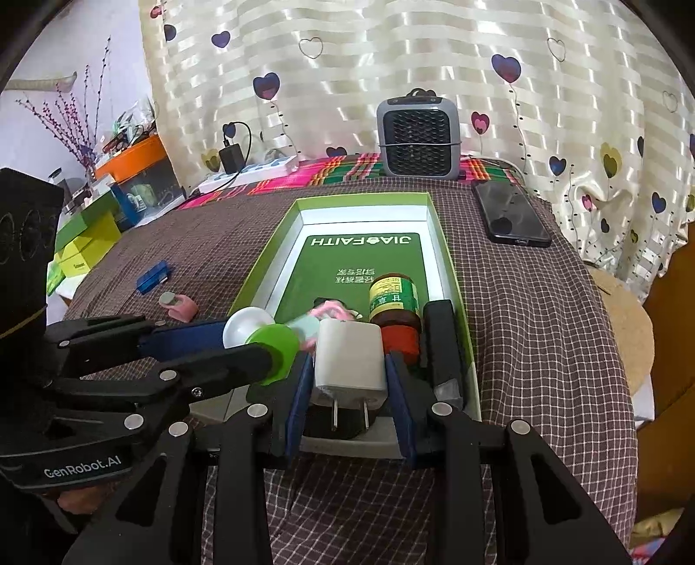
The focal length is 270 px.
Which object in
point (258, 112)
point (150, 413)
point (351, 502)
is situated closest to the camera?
point (150, 413)

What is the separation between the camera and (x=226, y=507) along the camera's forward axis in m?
0.040

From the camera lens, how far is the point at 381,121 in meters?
0.323

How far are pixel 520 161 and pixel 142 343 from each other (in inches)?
24.34

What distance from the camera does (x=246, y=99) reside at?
1.571 ft

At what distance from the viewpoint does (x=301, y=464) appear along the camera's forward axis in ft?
0.398

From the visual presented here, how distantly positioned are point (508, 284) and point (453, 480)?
18.3 cm

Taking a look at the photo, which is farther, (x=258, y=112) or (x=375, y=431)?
(x=258, y=112)

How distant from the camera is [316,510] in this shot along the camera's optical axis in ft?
0.331

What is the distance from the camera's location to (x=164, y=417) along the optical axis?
0.064m

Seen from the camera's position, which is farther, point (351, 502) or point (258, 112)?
point (258, 112)

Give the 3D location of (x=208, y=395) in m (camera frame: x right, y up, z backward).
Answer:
(-0.055, -0.042, -0.092)

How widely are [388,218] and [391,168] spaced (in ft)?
0.438

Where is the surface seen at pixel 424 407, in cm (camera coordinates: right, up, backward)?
(2.6, -3.8, -7.9)

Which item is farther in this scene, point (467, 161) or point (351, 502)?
point (467, 161)

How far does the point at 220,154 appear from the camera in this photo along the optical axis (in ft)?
1.672

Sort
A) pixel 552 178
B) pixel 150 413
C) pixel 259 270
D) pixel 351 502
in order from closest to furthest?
1. pixel 150 413
2. pixel 351 502
3. pixel 259 270
4. pixel 552 178

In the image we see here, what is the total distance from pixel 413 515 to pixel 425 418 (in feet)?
0.236

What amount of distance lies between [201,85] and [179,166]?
233 mm

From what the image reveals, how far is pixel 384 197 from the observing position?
270 millimetres

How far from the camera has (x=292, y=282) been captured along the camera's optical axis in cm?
23.2

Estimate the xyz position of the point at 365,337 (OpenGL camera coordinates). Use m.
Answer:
(0.009, -0.021, -0.122)

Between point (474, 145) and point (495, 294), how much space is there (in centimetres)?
42.7
